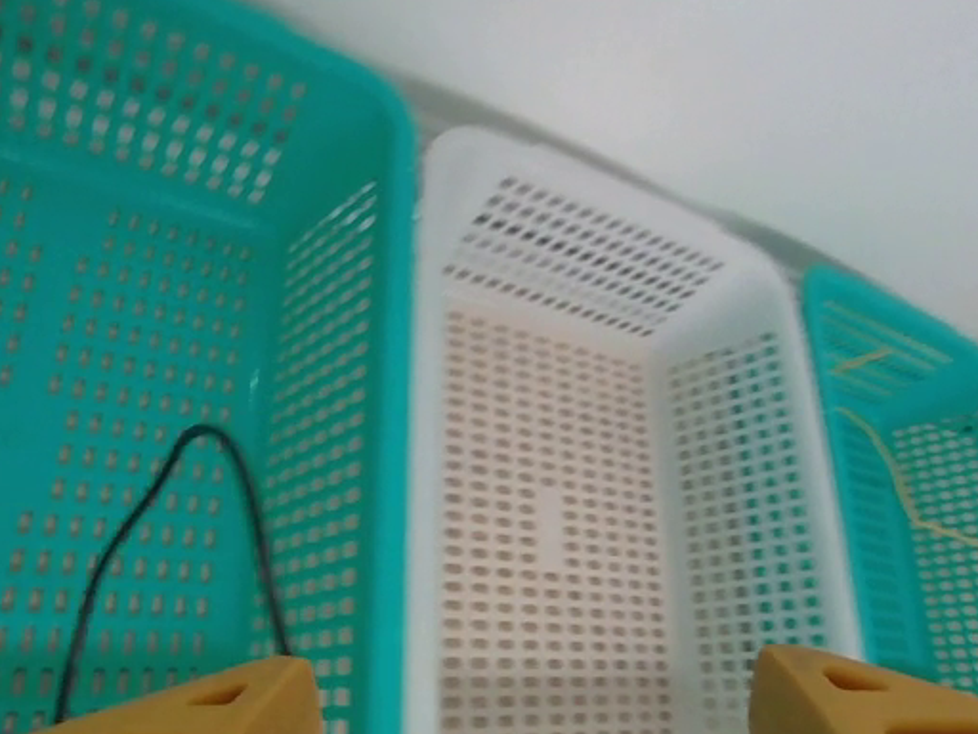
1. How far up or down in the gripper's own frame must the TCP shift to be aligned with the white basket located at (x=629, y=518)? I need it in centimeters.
down by 19.8 cm
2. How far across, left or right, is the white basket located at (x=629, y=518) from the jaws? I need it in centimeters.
right by 6.5 cm
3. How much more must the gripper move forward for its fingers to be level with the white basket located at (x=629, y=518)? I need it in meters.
0.326 m
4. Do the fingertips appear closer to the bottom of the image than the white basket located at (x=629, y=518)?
yes
